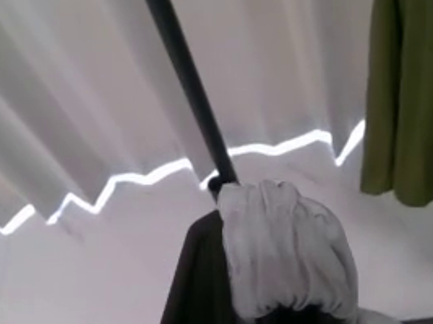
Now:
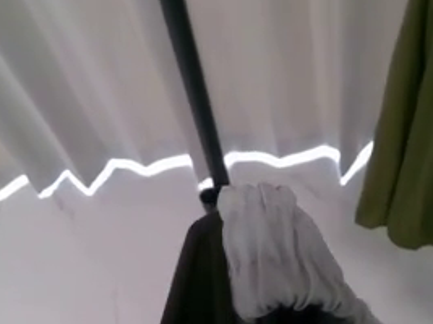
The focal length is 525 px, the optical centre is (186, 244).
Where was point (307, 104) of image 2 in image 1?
[293, 93]
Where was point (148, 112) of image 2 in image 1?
[141, 125]
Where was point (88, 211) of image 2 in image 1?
[95, 231]
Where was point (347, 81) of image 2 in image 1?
[329, 65]
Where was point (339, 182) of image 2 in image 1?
[335, 163]
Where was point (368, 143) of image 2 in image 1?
[359, 119]
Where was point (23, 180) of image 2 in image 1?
[29, 210]
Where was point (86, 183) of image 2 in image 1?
[91, 202]
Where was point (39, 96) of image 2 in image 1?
[34, 125]
